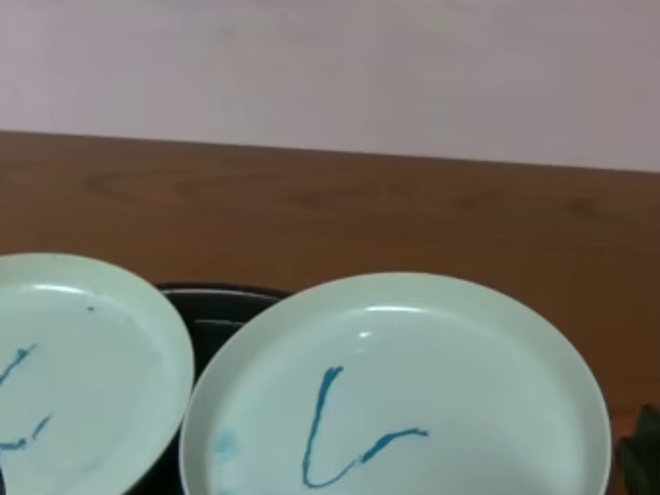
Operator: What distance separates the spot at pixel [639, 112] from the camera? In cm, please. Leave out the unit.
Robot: 55.9
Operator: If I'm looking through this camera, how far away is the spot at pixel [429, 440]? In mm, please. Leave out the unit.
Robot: 287
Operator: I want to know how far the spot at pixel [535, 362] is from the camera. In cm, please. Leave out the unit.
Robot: 30.4
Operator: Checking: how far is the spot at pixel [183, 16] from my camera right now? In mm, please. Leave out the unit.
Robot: 574
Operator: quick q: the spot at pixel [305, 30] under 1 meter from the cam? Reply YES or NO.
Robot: YES
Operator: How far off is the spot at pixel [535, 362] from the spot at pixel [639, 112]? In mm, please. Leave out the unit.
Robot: 350
